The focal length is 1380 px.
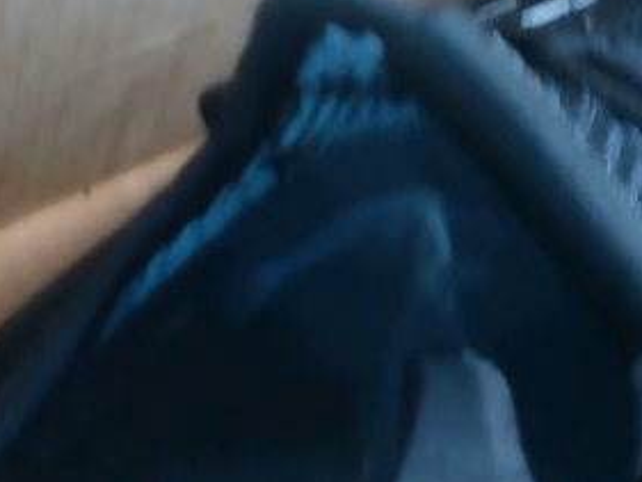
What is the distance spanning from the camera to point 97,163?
22.1cm

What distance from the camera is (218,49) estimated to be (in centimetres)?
20.8

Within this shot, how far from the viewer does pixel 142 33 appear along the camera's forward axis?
0.617 ft

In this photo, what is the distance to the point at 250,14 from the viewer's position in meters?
0.204

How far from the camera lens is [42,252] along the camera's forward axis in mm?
230

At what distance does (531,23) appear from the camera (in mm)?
200

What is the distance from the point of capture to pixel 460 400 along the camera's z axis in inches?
3.94

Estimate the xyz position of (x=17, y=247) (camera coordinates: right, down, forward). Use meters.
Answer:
(-0.050, 0.001, 0.227)

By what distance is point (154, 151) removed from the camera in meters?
0.231

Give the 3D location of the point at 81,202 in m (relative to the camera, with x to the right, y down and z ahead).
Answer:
(-0.040, -0.006, 0.230)

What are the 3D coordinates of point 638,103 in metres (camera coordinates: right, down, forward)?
(0.042, -0.018, 0.185)

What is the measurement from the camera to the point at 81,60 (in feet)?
0.603
